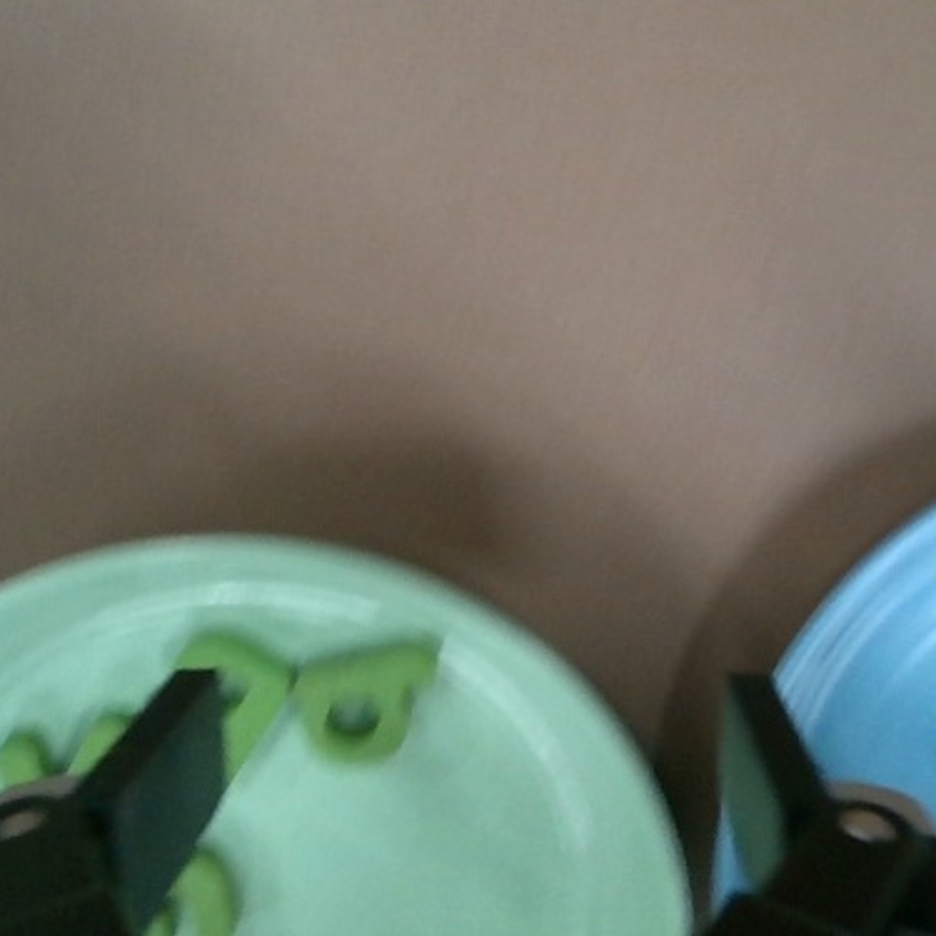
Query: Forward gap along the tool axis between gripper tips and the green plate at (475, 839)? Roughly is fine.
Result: 6cm along the approach axis.
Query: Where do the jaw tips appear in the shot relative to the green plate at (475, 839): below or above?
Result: The jaw tips appear above the green plate at (475, 839) in the shot.
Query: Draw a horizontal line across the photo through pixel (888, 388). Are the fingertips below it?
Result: Yep.
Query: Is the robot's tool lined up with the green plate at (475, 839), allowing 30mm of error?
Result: Nope.
